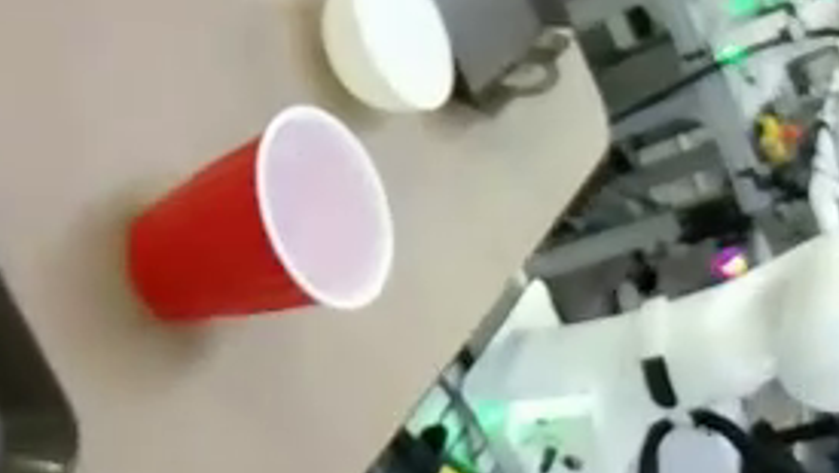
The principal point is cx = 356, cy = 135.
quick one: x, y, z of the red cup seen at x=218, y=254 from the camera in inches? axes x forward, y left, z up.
(19.8, 2.5, -2.1)
